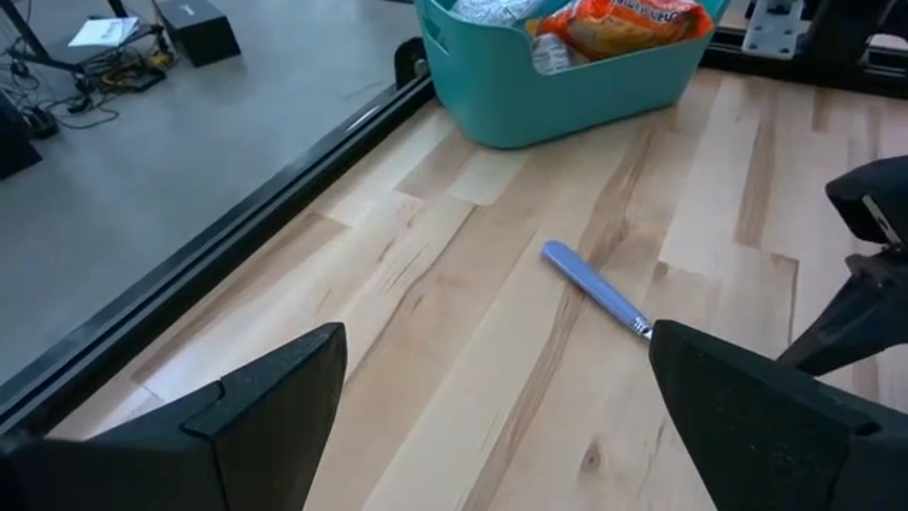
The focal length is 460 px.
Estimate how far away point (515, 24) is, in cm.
37.8
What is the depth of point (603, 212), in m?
0.364
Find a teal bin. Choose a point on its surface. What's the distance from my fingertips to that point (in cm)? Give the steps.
Where the fingertips would meet: pixel (500, 340), depth ≈ 11.0 cm
Teal bin: pixel (515, 107), depth ≈ 38.3 cm
Forward = object depth - fingertip depth = 38.3 - 11.0 = 27.3 cm
Right of the fingertips ≈ 3.8 cm
Down from the fingertips ≈ -14.6 cm
Distance = sqrt(forward^2 + right^2 + down^2) = sqrt(27.3^2 + 3.8^2 + (-14.6)^2) = 31.2 cm
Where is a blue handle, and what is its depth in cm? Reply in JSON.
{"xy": [559, 254], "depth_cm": 32.5}
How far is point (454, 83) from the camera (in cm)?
40.1
